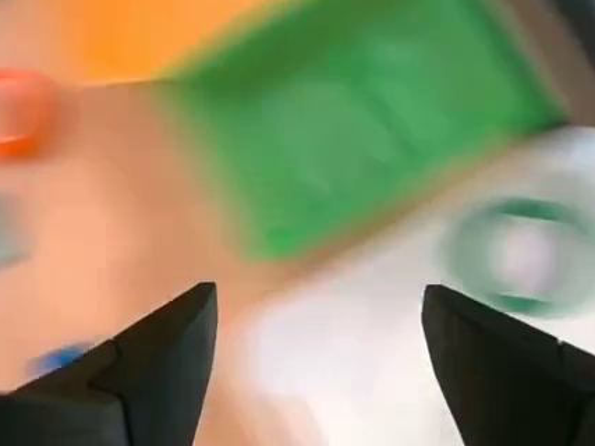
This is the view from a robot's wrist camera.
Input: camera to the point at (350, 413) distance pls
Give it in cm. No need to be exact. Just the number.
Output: 28
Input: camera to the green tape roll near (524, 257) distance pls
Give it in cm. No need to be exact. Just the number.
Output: 26
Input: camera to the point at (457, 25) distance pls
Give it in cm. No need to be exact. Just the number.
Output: 26
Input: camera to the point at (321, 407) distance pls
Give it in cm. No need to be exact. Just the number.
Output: 28
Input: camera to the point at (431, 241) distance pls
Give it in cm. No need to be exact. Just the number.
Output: 27
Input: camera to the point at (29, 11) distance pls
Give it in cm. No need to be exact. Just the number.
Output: 33
